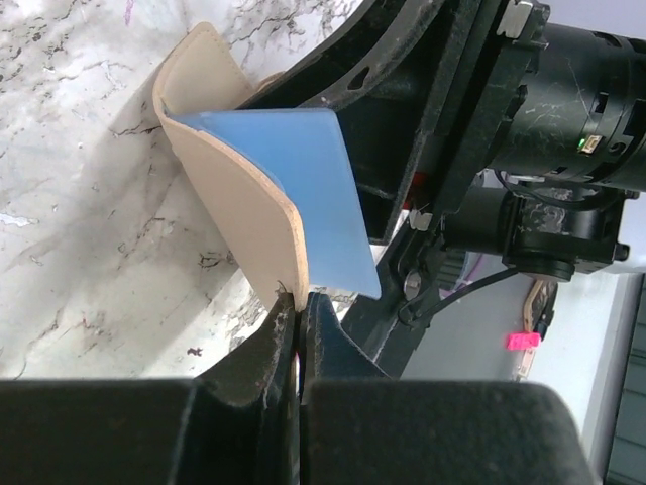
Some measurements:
Q1. Give me the depth of point (424, 270). (in cm) Round it. Write numbers in words.
A1. forty centimetres

Q2. 6.9 centimetres: is point (8, 153) farther than that from the camera?
A2. yes

Q3. Given 40 centimetres, is point (521, 294) nearer the camera than that?
A3. no

